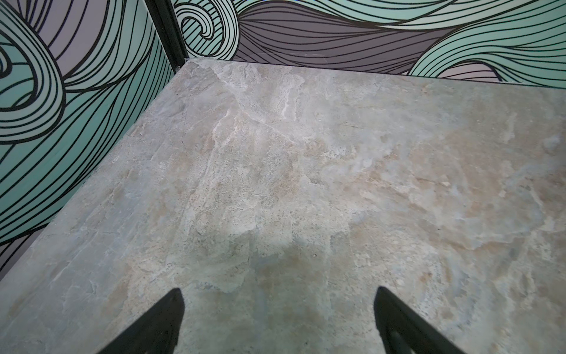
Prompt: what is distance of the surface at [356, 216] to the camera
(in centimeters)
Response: around 19.5 cm

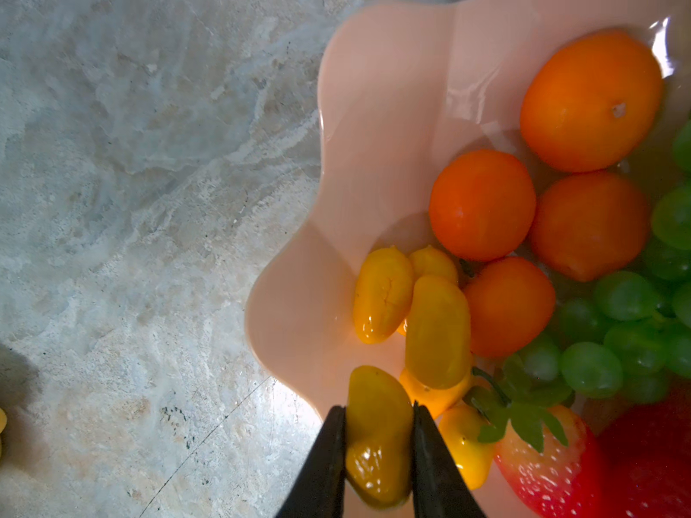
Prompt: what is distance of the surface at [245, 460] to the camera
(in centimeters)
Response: around 19.9 cm

